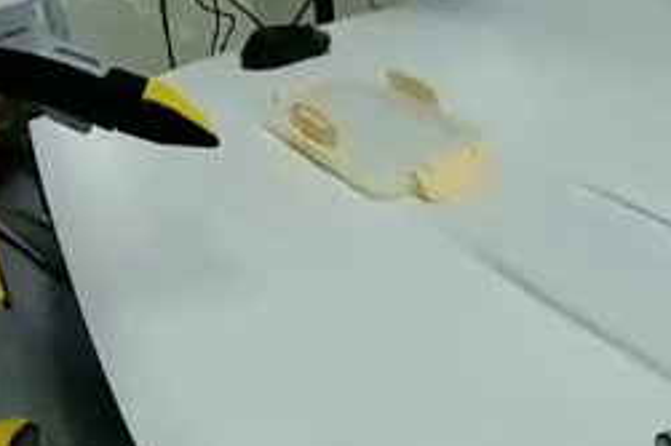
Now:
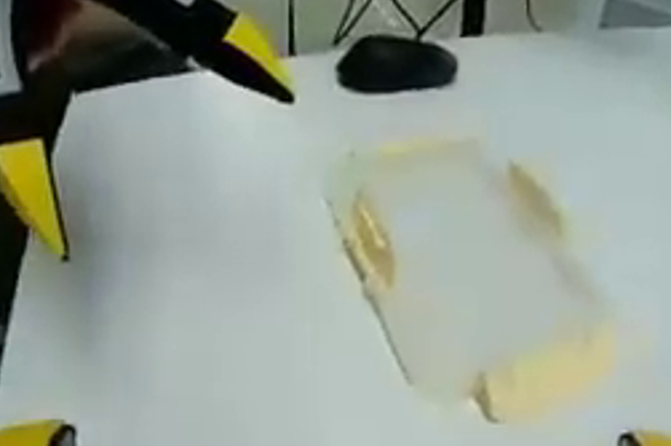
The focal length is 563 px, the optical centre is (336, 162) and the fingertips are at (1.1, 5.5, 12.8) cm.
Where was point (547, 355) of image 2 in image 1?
[451, 159]
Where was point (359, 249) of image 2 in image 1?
[303, 139]
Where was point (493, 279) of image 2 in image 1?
[399, 138]
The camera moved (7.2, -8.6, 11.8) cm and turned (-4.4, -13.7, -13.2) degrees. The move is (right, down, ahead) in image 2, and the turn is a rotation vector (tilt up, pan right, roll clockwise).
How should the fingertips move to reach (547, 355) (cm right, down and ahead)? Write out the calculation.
Same point in image 1: (451, 159)
Lens distortion: too large to triangulate
Depth ≈ 22.3 cm
Right of the camera ≈ 9.2 cm
Down from the camera ≈ 8.4 cm
From the fingertips = (right, down, depth) - fingertips = (9.2, 8.4, 22.3) - (1.1, 5.5, 12.8) = (8.1, 2.9, 9.5) cm
Would closing now pinch that exact spot? no
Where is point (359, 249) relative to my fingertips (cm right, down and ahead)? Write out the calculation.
Same point in image 1: (303, 139)
Lens distortion: small
With the camera's turn undone = (303, 139) rotated by (4.4, 13.7, 13.2) degrees = (449, 104)
Shift in y = 104 - 249 = -145 px
Pixels from centre = 104 - 162 = -58 px
Depth = (focal length * move down - pixels from centre * move ahead) / shift = (563 * (-8.6) - (-58) * 11.8) / (-145) = (-4841.8 - (-684.4)) / (-145) = -4157.4 / (-145) = 28.7 cm
Right of the camera = (x - centre x) * depth / focal length = (359 - 336) * 28.7 / 563 = 1.2 cm
Down from the camera = (y - centre y) * depth / focal length = (249 - 162) * 28.7 / 563 = 4.4 cm
From the fingertips = (right, down, depth) - fingertips = (1.2, 4.4, 28.7) - (1.1, 5.5, 12.8) = (0.1, -1.1, 15.9) cm
Would closing now pinch that exact spot? no
